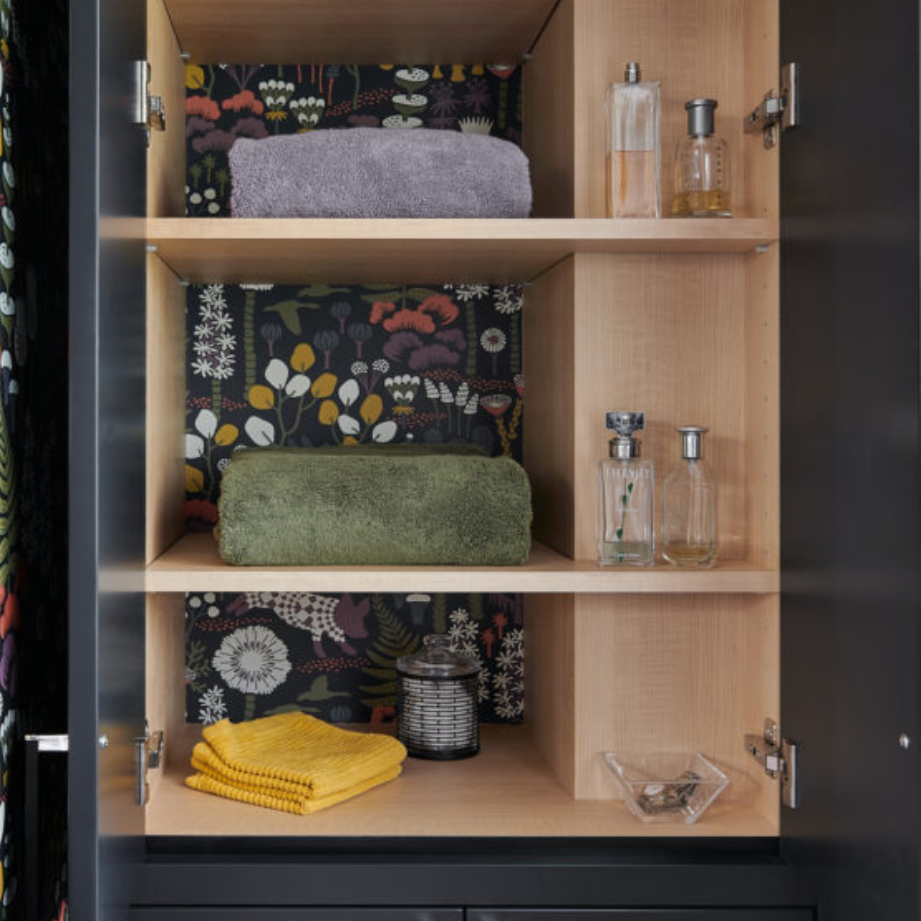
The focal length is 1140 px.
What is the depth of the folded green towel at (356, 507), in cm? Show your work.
Opposite edges: (218, 505), (531, 505)
Physical span ≈ 36.2 cm
Apparent span = 531 - 218 = 313 px
Depth = focal length * physical span / apparent span = 1140 * 36.2 / 313 = 131.8 cm
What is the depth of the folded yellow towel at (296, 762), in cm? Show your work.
Opposite edges: (203, 730), (396, 778)
Physical span ≈ 23.8 cm
Apparent span = sqrt((396 - 203)^2 + (778 - 730)^2) = 199 px
Depth = focal length * physical span / apparent span = 1140 * 23.8 / 199 = 136.3 cm
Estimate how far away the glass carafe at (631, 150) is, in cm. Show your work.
Opposite edges: (636, 62), (635, 218)
Physical span ≈ 18.2 cm
Apparent span = sqrt((636 - 635)^2 + (218 - 62)^2) = 156 px
Depth = focal length * physical span / apparent span = 1140 * 18.2 / 156 = 133.0 cm
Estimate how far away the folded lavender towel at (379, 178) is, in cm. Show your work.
Opposite edges: (229, 174), (531, 174)
Physical span ≈ 34.5 cm
Apparent span = 531 - 229 = 302 px
Depth = focal length * physical span / apparent span = 1140 * 34.5 / 302 = 130.2 cm
